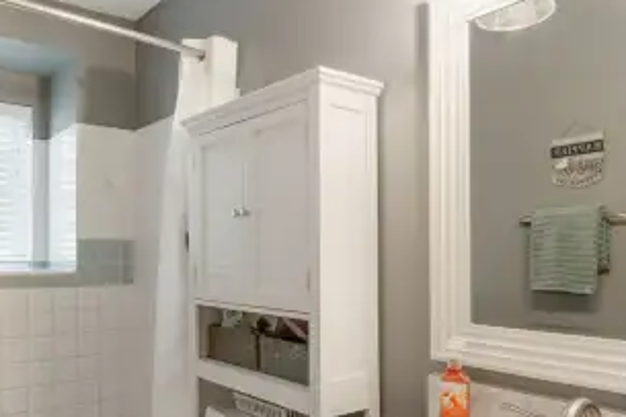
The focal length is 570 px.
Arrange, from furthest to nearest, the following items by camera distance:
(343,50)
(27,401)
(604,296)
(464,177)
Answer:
(27,401)
(343,50)
(464,177)
(604,296)

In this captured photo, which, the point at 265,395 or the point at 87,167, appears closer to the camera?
the point at 265,395

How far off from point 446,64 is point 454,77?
0.12ft

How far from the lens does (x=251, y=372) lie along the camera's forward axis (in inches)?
64.9

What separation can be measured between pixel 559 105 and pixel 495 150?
0.50 ft

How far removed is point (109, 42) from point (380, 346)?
1.95 m

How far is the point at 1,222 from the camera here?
101 inches

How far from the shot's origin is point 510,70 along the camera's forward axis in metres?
1.37

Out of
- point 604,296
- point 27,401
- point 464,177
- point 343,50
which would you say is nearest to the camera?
point 604,296

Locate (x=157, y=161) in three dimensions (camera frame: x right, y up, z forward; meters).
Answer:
(-0.72, 0.21, 2.55)

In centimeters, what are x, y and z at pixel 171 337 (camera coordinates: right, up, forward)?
(-49, -44, 187)

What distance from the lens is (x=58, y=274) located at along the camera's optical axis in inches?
94.3

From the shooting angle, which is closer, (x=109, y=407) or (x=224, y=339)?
(x=224, y=339)

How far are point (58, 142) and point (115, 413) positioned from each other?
52.5 inches

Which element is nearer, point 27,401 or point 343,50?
point 343,50

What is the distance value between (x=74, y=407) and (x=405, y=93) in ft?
6.35

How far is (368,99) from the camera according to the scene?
62.0 inches

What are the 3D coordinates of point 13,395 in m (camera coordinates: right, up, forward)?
(-1.28, -0.79, 2.21)

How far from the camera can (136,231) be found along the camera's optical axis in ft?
8.68

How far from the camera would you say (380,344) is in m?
1.54

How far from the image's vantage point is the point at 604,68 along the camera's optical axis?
124cm

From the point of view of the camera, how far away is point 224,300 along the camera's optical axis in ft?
5.57

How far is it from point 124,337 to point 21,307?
497 mm
